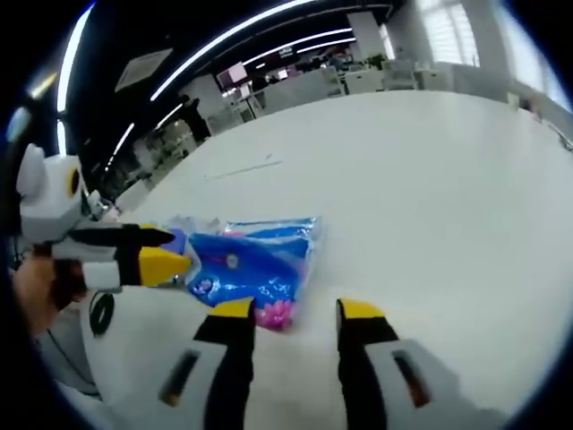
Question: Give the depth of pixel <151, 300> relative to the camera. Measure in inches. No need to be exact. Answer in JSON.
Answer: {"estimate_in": 7}

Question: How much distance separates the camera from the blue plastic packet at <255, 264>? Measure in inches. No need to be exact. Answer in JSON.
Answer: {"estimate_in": 6}

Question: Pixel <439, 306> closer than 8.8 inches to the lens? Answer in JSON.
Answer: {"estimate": true}

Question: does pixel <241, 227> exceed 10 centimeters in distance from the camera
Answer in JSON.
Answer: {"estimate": true}

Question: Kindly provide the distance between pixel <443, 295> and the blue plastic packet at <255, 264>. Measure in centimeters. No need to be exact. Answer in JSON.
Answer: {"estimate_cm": 16}

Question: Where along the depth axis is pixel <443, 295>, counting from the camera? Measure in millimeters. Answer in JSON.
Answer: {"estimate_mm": 97}

